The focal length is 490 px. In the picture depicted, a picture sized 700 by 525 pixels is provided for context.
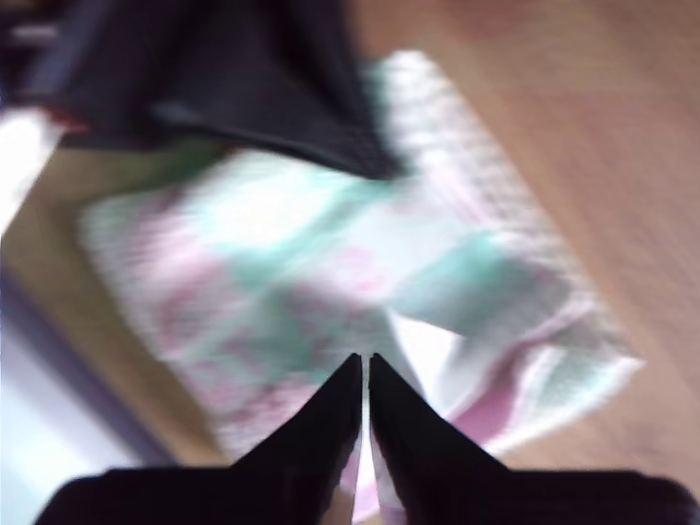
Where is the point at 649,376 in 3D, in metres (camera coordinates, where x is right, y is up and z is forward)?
(0.107, -0.041, 0.183)

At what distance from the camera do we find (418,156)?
0.145 metres

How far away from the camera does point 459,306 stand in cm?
15.0

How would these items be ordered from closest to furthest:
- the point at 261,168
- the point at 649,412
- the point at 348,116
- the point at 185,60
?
the point at 185,60 → the point at 348,116 → the point at 261,168 → the point at 649,412

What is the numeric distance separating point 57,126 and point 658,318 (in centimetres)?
18.9

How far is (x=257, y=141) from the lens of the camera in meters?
0.105

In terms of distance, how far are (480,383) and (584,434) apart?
7.4 centimetres

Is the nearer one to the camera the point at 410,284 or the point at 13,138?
the point at 13,138

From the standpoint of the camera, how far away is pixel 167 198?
166mm

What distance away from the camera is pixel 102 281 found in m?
0.183

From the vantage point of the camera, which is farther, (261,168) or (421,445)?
(261,168)

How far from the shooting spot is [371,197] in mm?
150

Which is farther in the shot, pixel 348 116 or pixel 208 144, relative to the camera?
pixel 208 144

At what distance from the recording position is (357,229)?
0.151 metres

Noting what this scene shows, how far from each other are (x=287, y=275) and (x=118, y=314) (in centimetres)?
7.0

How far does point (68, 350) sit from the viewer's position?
190 mm

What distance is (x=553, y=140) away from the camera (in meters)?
0.166

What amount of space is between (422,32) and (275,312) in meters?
0.104

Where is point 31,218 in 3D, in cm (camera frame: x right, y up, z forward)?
(-11.8, 1.7, 17.9)

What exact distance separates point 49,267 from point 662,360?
227 mm

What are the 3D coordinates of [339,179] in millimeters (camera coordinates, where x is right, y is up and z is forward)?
(-5, 26, 152)

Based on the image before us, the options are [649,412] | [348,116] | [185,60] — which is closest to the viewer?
[185,60]

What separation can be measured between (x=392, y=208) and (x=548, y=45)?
7.4 centimetres
